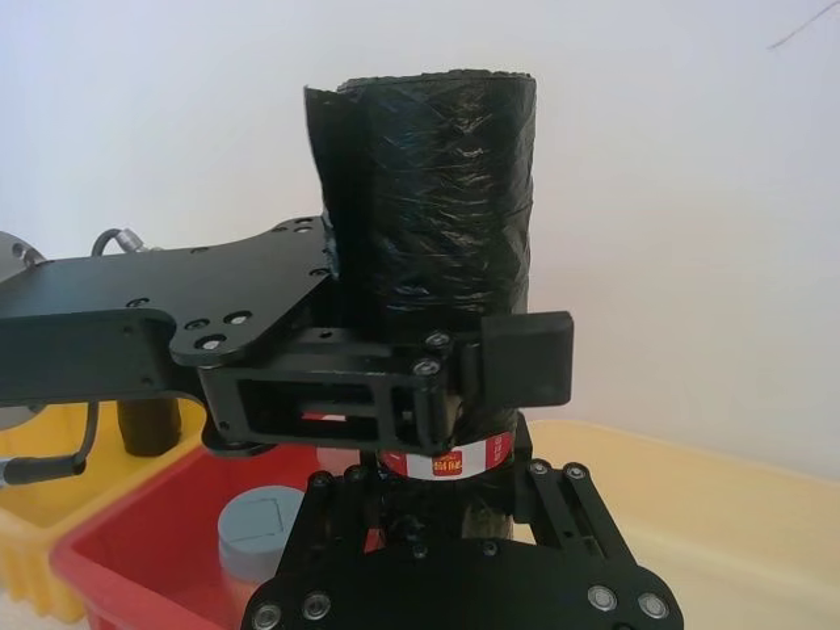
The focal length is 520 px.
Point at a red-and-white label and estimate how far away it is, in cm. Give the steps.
Pixel: (467, 460)
Endpoints: (392, 470), (510, 451)
Size in pixels = sqrt((510 - 392)^2 + (470 - 451)^2) = 120 px
Real size ≈ 3.2 cm
Depth = focal length * real size / size in pixels = 520 * 3.2 / 120 = 13.9 cm
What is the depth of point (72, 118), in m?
0.586
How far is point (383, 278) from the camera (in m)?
0.112
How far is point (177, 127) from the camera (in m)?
0.511
